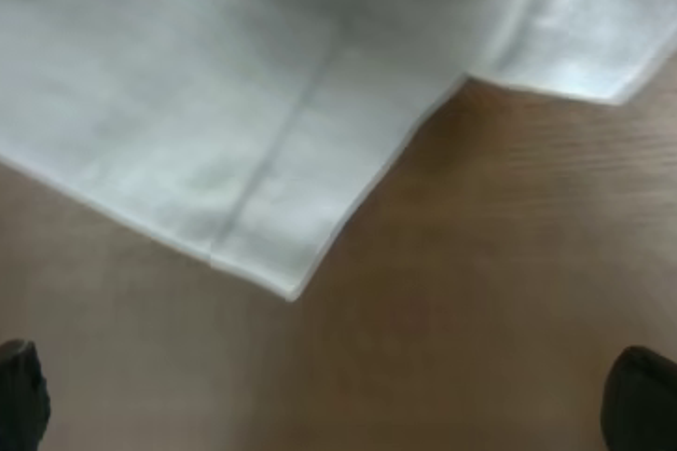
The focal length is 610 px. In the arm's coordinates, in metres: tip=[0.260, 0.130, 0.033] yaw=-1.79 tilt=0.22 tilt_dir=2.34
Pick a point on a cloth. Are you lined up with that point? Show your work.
Cloth: pixel (178, 4)
Going straight down, the gripper lands at: (348, 211)
Error right in the picture ≈ -0.030 m
Error up in the picture ≈ 0.043 m
Picture right, in the arm's axes = (cos(yaw), sin(yaw)) = (cos(-1.79), sin(-1.79)) = (-0.217, -0.976)
Picture up, in the arm's axes = (-sin(yaw), cos(yaw)) = (0.976, -0.217)
Move = error right * picture right + error up * picture up = -0.030 * (-0.217, -0.976) + 0.043 * (0.976, -0.217) = (0.048, 0.020) m
New position = tip + move = (0.260, 0.130) + (0.048, 0.020) = (0.308, 0.150) m
Length of the move = sqrt(0.048^2 + 0.020^2) = 0.052 m
Lined up (within 0.02 m)? 0.052 >= 0.02, so no
